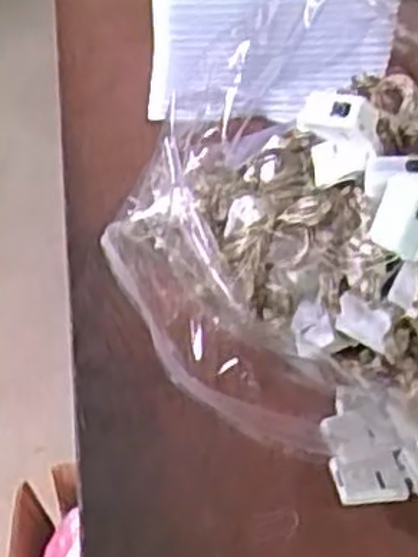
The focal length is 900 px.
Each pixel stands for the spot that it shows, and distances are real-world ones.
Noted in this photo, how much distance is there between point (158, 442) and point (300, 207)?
0.372 ft

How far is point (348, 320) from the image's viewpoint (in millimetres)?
347

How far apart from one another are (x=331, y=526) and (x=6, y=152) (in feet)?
4.373

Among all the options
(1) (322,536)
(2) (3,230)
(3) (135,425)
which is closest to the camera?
(1) (322,536)

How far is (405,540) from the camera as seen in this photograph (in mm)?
348

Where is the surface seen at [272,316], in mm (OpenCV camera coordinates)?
(25, 15, 361)

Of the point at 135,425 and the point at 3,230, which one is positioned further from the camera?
the point at 3,230

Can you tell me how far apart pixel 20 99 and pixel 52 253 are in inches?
13.16

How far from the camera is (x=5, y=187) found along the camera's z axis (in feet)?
5.039

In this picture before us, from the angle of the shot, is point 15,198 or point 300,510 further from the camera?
point 15,198

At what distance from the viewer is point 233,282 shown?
1.183 feet

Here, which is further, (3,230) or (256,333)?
(3,230)

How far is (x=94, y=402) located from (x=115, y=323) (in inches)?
1.69

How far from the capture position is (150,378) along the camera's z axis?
0.396 metres

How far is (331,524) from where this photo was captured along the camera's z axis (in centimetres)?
34.9

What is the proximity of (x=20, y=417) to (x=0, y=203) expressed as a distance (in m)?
0.433

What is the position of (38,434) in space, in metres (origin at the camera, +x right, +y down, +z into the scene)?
(-0.229, 0.208, 1.207)

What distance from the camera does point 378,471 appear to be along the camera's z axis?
359 millimetres

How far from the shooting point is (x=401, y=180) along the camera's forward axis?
31.1 cm

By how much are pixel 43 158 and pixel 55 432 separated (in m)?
0.514

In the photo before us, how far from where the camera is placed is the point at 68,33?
659 millimetres

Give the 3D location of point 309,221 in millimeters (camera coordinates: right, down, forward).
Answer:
(38, -22, 344)

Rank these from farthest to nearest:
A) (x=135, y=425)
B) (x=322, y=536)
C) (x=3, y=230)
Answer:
(x=3, y=230) → (x=135, y=425) → (x=322, y=536)
